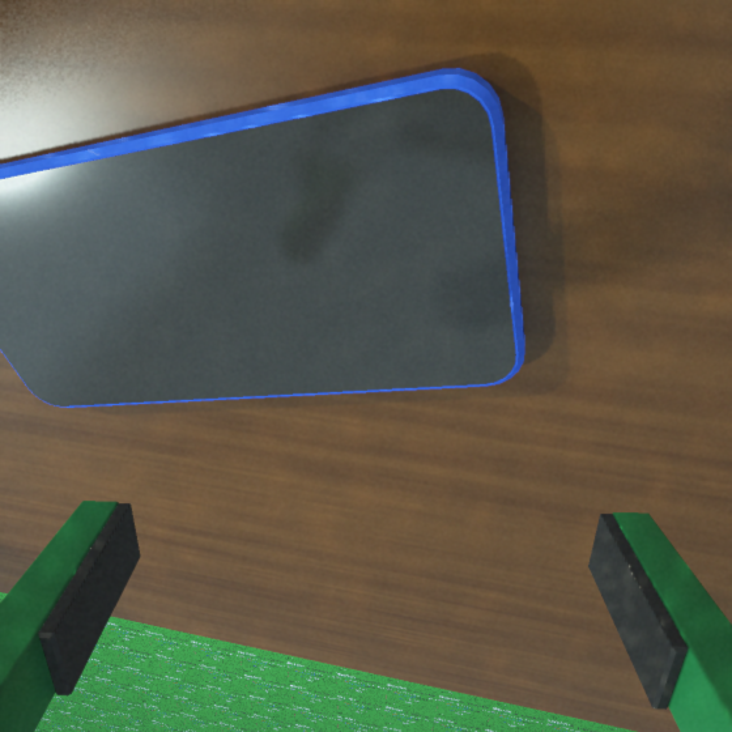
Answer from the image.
Tell which is farther away: the spot at [425, 501] or the phone at [269, 252]. spot at [425, 501]
I need the actual distance from the spot at [330, 471] to the phone at [269, 252], not the on-screen one. (Unit: mm) 81
How far is the spot at [330, 471] from where the picture was taken? (Unit: mm) 188
is the spot at [190, 651] closer than 1000 millimetres to the camera Nope
Which one is closer to the lens, the spot at [345, 662] or the spot at [460, 218], in this image? spot at [460, 218]
farther from camera: the spot at [277, 655] or the spot at [705, 12]? spot at [277, 655]
Find the distance between the spot at [705, 12] and the spot at [345, 662]. (Unit: mm) 264
